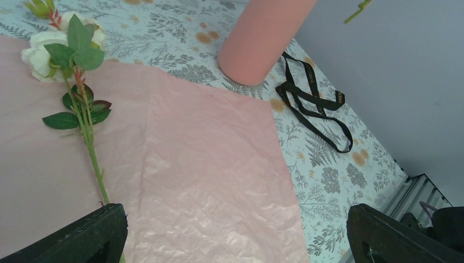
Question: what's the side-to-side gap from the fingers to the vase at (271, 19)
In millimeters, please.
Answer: right by 61 mm

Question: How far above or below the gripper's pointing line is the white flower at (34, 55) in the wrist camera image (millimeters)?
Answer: up by 31 mm

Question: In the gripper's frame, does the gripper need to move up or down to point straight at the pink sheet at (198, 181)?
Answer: down

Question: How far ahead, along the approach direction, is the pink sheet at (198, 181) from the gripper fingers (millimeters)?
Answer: 227 mm

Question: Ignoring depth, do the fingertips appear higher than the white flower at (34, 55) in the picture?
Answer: nope

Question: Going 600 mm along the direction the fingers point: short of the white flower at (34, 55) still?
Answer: nope

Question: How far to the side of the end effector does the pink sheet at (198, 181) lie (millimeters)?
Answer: left by 58 mm

